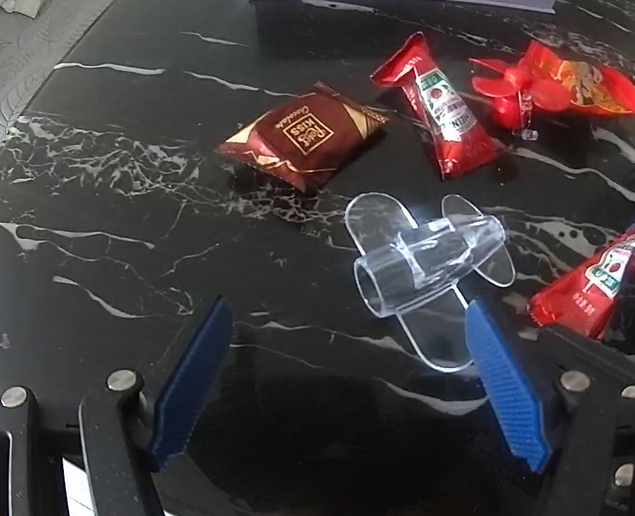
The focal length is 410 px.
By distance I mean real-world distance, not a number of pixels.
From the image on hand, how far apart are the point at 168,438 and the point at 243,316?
7.8 cm

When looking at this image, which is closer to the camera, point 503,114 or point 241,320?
point 241,320

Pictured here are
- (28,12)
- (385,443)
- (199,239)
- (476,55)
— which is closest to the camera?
(385,443)

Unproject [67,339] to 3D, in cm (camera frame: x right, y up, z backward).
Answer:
(-10.4, -3.8, -14.4)

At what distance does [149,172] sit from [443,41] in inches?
7.08

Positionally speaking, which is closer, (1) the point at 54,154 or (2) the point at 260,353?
(2) the point at 260,353

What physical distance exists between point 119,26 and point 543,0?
30.2 centimetres

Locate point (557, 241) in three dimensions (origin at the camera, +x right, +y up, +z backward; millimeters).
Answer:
(107, 4, -159)

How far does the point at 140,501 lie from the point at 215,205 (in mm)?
130

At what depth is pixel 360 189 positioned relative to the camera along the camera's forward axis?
0.552ft

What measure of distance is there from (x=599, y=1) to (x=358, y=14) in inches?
9.49

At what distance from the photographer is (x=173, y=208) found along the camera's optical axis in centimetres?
16.5

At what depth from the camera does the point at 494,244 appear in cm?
13.8

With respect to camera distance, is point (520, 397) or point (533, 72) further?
point (533, 72)

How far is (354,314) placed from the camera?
15.0 cm

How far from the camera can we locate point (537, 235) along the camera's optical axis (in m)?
0.160

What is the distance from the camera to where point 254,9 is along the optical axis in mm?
214

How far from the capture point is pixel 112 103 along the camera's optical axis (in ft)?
0.612

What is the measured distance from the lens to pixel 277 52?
199 mm

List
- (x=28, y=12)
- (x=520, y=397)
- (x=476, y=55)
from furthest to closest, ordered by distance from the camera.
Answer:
(x=28, y=12), (x=476, y=55), (x=520, y=397)

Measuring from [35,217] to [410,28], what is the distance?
23.3cm

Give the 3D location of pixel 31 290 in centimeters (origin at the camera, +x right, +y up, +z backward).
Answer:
(-13.0, -2.1, -15.0)

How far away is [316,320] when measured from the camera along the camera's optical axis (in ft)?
0.489
